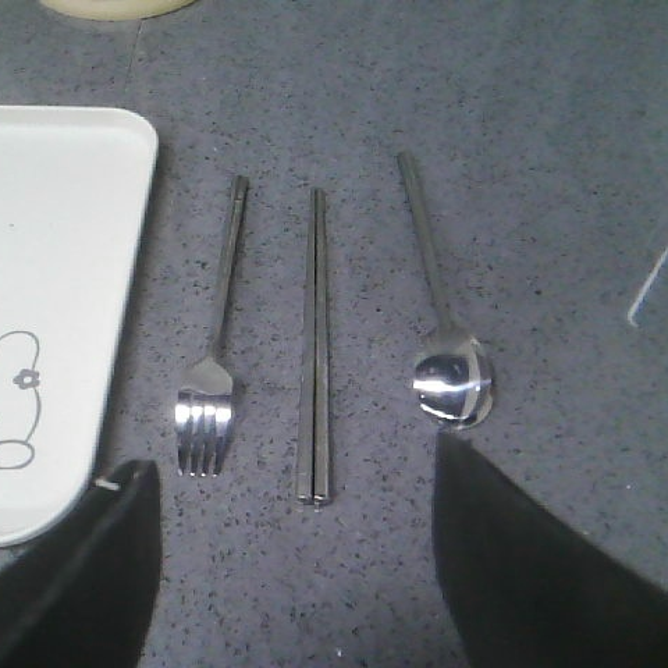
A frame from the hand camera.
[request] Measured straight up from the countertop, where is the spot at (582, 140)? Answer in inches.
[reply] About 0.0 inches.
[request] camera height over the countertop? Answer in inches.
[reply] About 10.9 inches.
